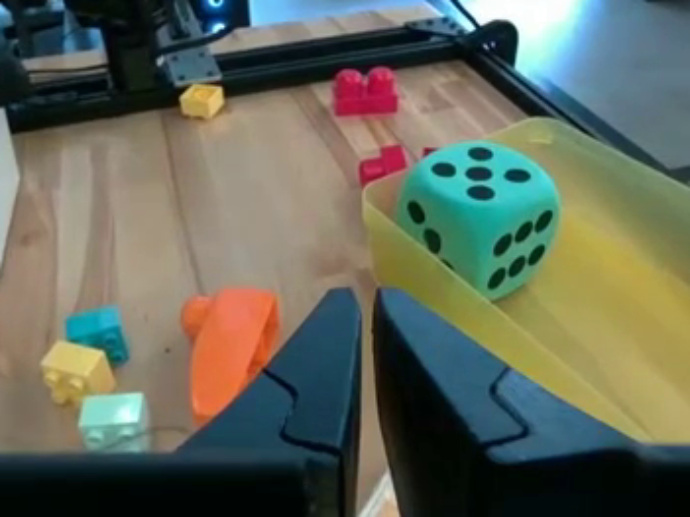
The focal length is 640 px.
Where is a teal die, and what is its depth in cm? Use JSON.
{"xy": [478, 205], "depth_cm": 38.5}
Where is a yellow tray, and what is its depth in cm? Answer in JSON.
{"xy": [683, 319], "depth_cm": 41.8}
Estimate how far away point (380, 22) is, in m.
0.828
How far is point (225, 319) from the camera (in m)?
0.386
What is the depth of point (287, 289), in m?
0.453
